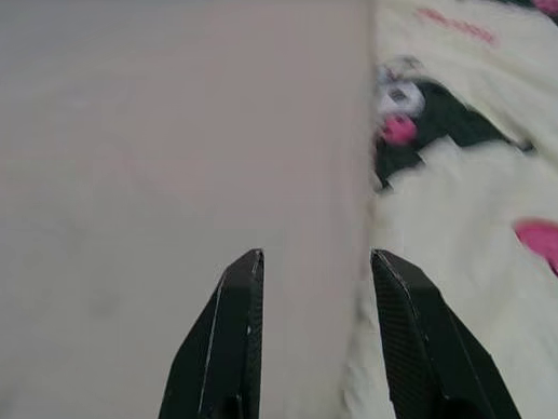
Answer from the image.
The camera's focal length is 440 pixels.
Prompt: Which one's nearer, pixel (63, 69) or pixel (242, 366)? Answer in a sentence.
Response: Of pixel (63, 69) and pixel (242, 366), the one in front from the camera's view is pixel (242, 366).

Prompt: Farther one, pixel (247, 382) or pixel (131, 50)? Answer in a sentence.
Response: Ranking pixel (247, 382) and pixel (131, 50) by depth, the farther comes out as pixel (131, 50).

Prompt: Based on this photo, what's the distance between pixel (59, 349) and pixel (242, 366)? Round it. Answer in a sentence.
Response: A string stretched from pixel (59, 349) to pixel (242, 366) would measure 41 centimeters.

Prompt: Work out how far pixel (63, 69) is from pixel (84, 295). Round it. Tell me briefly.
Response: The distance separating pixel (63, 69) and pixel (84, 295) is roughly 52 centimeters.

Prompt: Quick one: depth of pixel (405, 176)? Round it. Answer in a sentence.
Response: In this image, the depth of pixel (405, 176) is roughly 45 centimeters.

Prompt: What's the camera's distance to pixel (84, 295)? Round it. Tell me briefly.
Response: The image puts pixel (84, 295) at a depth of 44 centimeters.

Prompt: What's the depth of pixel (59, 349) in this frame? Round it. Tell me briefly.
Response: In camera coordinates, pixel (59, 349) has a depth of 41 centimeters.

